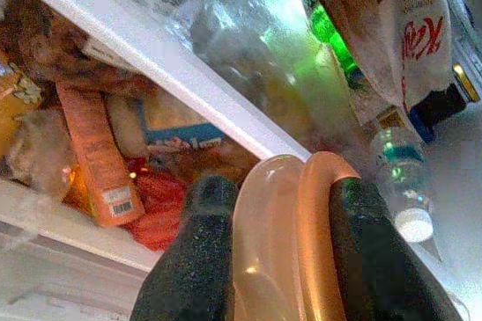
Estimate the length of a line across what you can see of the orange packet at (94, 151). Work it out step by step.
True span ≈ 3.5 cm
Endpoints: (77, 158), (114, 144)
Span in pixels = √((114 − 77)² + (158 − 144)²) = 40 px
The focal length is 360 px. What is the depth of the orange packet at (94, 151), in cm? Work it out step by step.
Depth = focal length × true span / span in pixels = 360 × 3.5 / 40 = 31.5 cm
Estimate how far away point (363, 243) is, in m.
0.07
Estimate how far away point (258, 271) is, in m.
0.08
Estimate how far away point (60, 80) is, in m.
0.27
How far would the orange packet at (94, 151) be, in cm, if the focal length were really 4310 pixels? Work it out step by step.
Depth = focal length × true span / span in pixels = 4310 × 3.5 / 40 = 377.1 cm
